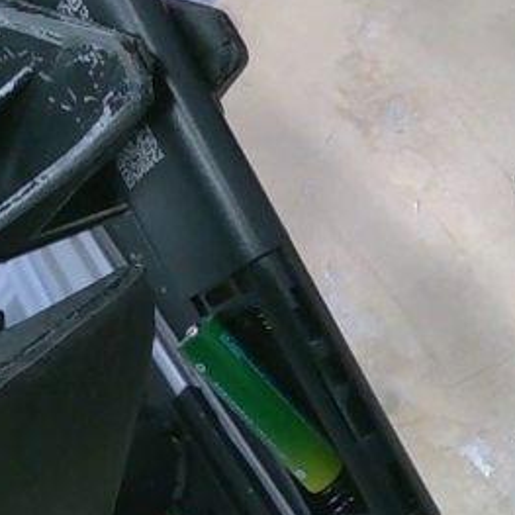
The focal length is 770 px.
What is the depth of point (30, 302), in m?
0.632
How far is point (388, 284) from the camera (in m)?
0.426
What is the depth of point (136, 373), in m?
0.139
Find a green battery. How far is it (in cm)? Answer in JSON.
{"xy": [222, 363], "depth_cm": 15.6}
